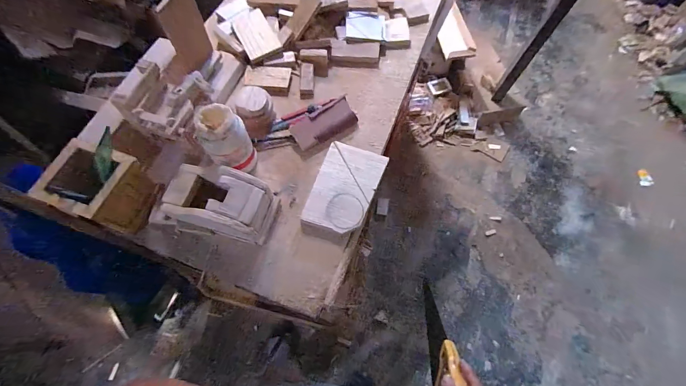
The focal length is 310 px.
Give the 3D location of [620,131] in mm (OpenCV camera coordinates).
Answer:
(1540, -342, 1712)

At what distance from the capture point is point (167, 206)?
50.6cm

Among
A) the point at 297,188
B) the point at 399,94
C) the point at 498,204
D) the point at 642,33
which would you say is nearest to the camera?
the point at 297,188

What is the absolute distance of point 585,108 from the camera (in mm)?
1827

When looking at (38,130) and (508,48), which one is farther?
(508,48)

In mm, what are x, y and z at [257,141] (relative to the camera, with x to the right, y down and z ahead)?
(-169, -102, 609)

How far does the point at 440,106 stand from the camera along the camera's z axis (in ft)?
5.529

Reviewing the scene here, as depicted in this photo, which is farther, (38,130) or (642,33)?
(642,33)

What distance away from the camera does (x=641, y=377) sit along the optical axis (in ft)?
4.244

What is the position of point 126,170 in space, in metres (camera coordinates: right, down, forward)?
(-0.341, -0.035, 0.486)

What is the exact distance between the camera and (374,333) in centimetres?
133.1

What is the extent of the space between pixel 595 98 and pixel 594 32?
1.948ft

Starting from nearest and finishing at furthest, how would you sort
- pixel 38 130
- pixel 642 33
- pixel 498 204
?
pixel 38 130 < pixel 498 204 < pixel 642 33

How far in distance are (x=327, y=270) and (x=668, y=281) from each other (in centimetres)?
183.0

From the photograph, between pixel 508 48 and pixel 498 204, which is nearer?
pixel 498 204

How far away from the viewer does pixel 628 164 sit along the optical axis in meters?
1.637

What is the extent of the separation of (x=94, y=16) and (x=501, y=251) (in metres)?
1.732

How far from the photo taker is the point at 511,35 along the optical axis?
205.1 cm

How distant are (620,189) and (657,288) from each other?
49.5 centimetres

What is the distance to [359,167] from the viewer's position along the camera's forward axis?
588 millimetres

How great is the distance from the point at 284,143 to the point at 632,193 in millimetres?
1915

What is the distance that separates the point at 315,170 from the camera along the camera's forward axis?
0.607 m

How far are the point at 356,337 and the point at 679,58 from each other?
2.360 meters
